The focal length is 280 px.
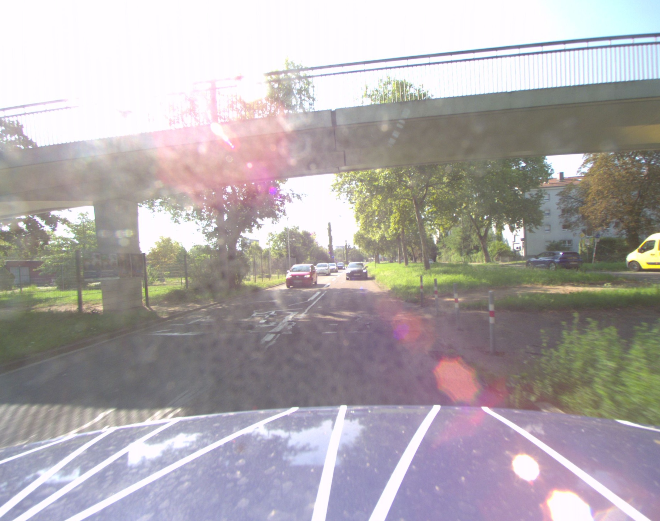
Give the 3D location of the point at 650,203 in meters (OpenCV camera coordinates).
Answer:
(29.29, -5.24, 23.82)

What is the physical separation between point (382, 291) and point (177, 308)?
36.4ft

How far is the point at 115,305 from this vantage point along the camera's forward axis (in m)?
9.57

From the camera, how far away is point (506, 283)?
1243 centimetres

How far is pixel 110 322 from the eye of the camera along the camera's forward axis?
7.47m

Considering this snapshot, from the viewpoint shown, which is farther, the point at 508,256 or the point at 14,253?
the point at 508,256

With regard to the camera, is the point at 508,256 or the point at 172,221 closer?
the point at 172,221

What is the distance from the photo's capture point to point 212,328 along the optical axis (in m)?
7.46

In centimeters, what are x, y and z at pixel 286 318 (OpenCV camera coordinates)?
(-125, 174, 822)

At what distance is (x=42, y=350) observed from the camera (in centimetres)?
537

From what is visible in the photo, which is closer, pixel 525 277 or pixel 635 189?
pixel 525 277

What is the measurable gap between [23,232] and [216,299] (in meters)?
13.3

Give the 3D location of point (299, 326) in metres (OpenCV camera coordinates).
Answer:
(-0.78, 1.74, 7.30)

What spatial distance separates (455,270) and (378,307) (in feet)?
50.4

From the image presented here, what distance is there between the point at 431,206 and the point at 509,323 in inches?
661

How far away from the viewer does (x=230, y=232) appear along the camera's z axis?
1546 cm

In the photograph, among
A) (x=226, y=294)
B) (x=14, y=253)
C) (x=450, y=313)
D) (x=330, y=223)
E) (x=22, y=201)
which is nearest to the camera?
(x=450, y=313)

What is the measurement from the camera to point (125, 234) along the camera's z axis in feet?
33.0

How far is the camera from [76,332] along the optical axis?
669 cm

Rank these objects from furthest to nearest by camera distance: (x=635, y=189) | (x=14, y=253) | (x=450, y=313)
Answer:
(x=635, y=189), (x=14, y=253), (x=450, y=313)

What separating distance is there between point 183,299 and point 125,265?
3.01 metres

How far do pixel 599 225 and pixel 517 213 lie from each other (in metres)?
11.7

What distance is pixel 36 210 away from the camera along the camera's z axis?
10.5 metres
